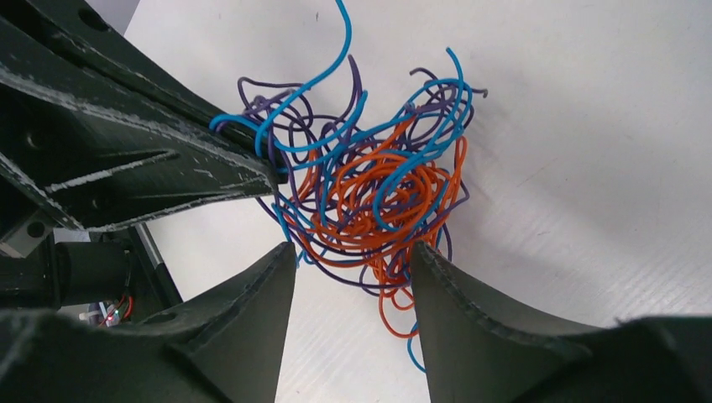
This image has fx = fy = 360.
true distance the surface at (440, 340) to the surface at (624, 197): 12.6 cm
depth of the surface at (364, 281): 22.9 cm
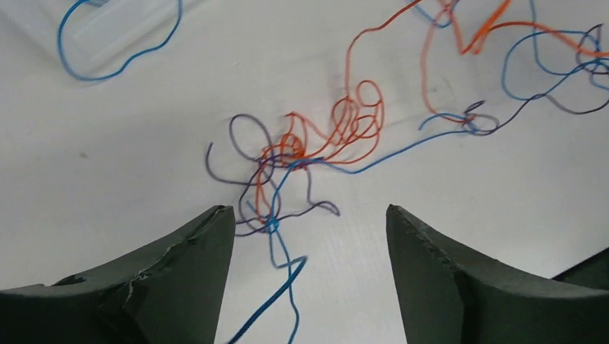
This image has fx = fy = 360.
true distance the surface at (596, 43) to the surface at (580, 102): 6.9 cm
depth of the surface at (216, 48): 29.2 cm
